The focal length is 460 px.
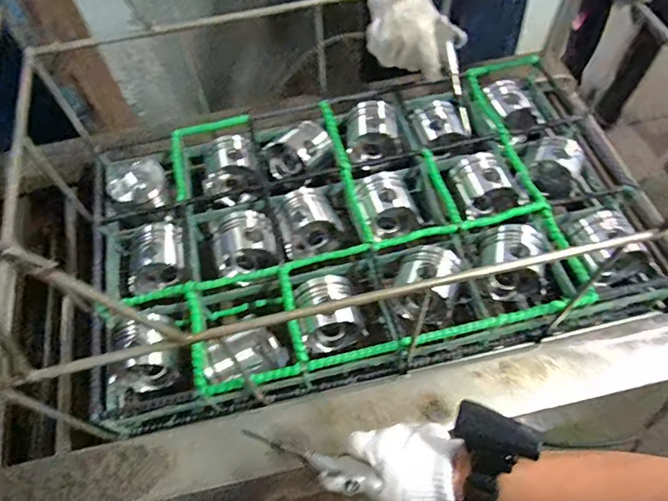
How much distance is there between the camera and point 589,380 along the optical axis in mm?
608

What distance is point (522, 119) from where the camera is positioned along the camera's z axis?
849 millimetres

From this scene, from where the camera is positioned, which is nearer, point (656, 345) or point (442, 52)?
point (656, 345)

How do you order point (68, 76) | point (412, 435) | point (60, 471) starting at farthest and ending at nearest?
1. point (68, 76)
2. point (60, 471)
3. point (412, 435)

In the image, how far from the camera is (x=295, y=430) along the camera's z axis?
570 millimetres

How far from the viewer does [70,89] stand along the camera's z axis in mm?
857

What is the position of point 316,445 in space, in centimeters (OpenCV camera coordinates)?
(-2.2, 24.9, 55.7)

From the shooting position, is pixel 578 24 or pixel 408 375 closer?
pixel 408 375

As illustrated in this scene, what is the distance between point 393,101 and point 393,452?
2.060 feet

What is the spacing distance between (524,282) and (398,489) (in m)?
0.41

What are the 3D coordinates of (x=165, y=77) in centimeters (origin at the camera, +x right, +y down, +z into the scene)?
(-47.5, -47.5, 136.2)

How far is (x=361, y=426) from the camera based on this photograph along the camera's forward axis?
0.57m

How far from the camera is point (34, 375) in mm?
402

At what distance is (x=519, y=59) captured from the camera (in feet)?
2.96

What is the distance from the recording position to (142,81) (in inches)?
51.78

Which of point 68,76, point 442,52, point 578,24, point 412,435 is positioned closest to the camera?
point 412,435

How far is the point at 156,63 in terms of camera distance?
1.33m

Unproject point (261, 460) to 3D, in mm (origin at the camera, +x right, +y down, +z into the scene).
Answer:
(-95, 275, 570)

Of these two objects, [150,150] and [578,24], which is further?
[578,24]

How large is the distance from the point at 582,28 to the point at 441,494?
1.87 meters

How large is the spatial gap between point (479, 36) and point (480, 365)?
90.6 centimetres

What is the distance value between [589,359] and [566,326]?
0.208 feet

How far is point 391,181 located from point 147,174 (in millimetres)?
406
